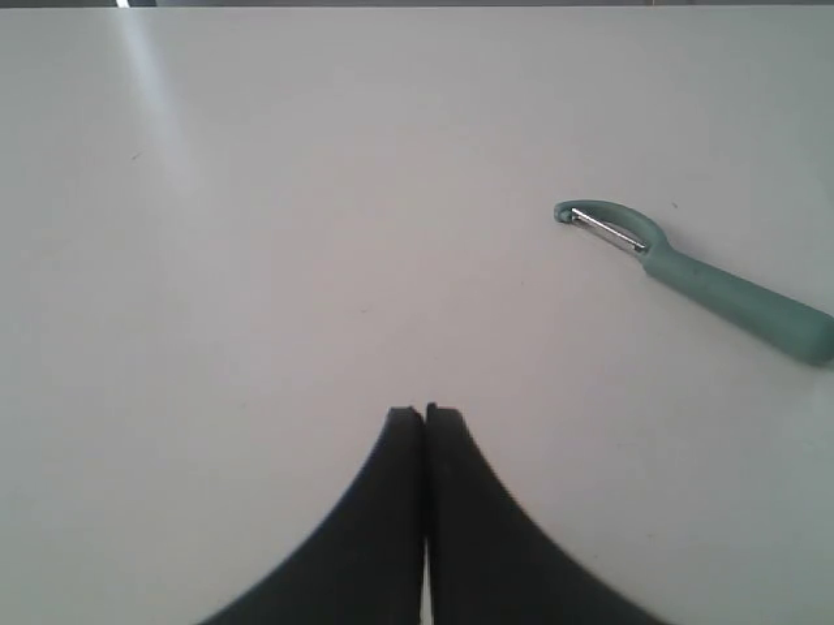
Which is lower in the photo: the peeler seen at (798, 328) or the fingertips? the fingertips
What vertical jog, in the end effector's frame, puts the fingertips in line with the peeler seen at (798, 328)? down by 1.9 inches
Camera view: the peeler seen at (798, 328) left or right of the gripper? right
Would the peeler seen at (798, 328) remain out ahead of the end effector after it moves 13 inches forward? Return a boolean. false
